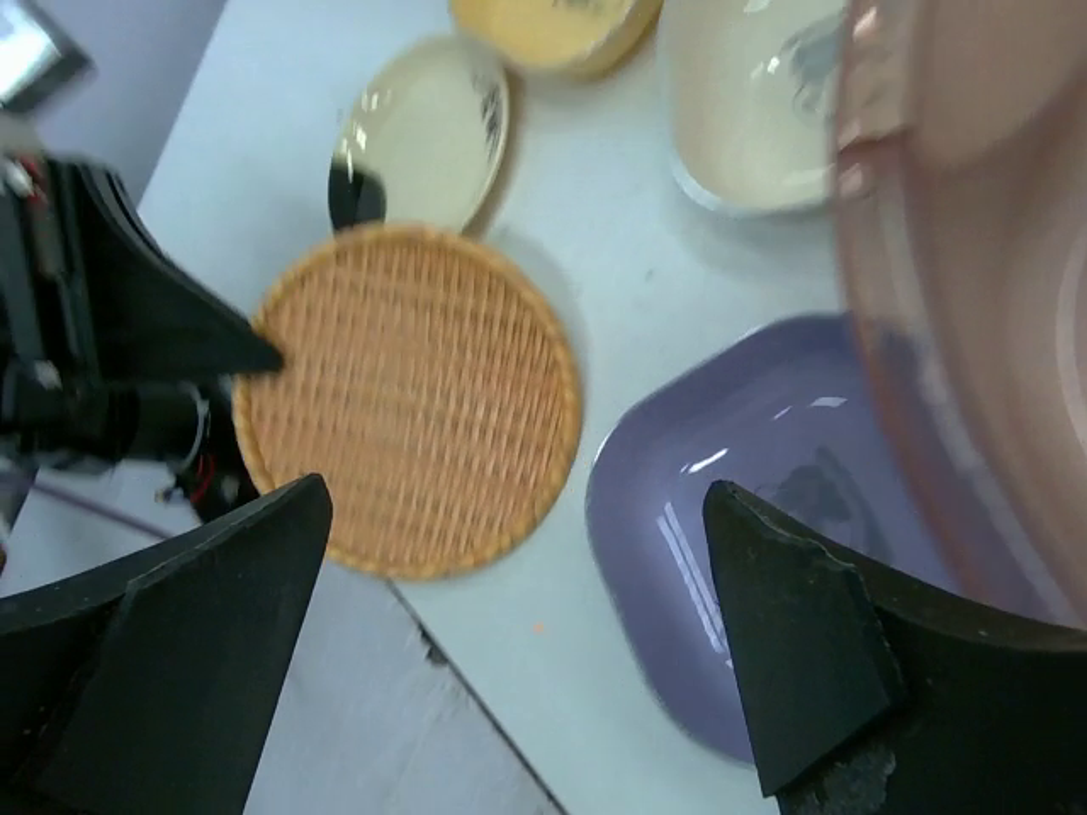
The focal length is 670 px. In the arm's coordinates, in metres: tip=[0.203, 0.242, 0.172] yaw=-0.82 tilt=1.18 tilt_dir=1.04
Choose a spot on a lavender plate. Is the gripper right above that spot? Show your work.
Lavender plate: pixel (771, 416)
Where the gripper would land: (744, 522)
Offset right in the image ≈ 0.015 m
Offset up in the image ≈ 0.042 m
Image right, in the arm's axes = (cos(yaw), sin(yaw)) = (cos(-0.82), sin(-0.82)) = (0.682, -0.731)
Image up, in the arm's axes = (-sin(yaw), cos(yaw)) = (0.731, 0.682)
Move = offset right · image right + offset up · image up = 0.015 · (0.682, -0.731) + 0.042 · (0.731, 0.682) = (0.041, 0.018) m
Goal = tip + move = (0.203, 0.242) + (0.041, 0.018) = (0.244, 0.260) m
Length of the move = √(0.041² + 0.018²) = 0.045 m
Lined up (within 0.02 m)? 0.045 ≥ 0.02, so no
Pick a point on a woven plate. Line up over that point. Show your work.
Woven plate: pixel (428, 394)
Where the gripper would land: (744, 522)
Offset right in the image ≈ -0.152 m
Offset up in the image ≈ 0.068 m
Image right, in the arm's axes = (cos(yaw), sin(yaw)) = (cos(-0.82), sin(-0.82)) = (0.682, -0.731)
Image up, in the arm's axes = (-sin(yaw), cos(yaw)) = (0.731, 0.682)
Move = offset right · image right + offset up · image up = -0.152 · (0.682, -0.731) + 0.068 · (0.731, 0.682) = (-0.054, 0.157) m
Goal = tip + move = (0.203, 0.242) + (-0.054, 0.157) = (0.149, 0.399) m
Length of the move = √((-0.054)² + 0.157²) = 0.166 m
Lined up before moving (within 0.02 m)? 0.166 ≥ 0.02, so no
